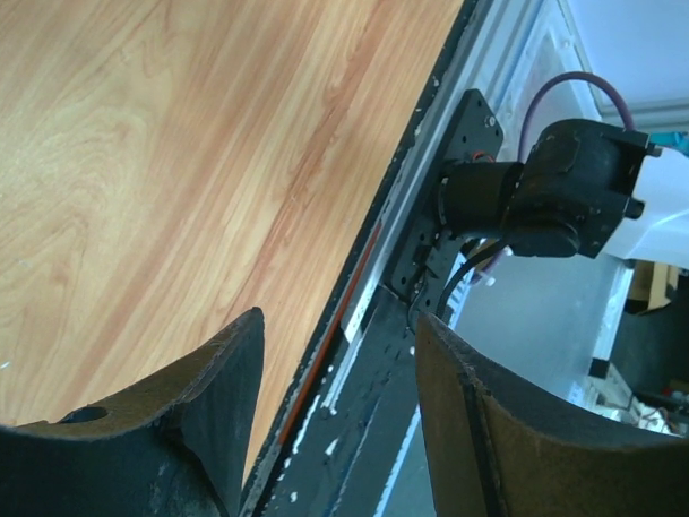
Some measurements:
Of pixel (122, 100) and pixel (323, 424), the one in front from the camera's view is pixel (122, 100).
From pixel (201, 106) to pixel (497, 265) it is 34.7 centimetres.
Pixel (497, 265) appears at a camera distance of 50.5 centimetres.
Pixel (201, 106) sits 26.6 centimetres from the camera.
The distance separating pixel (323, 424) and pixel (122, 100) is roughly 24.8 centimetres.
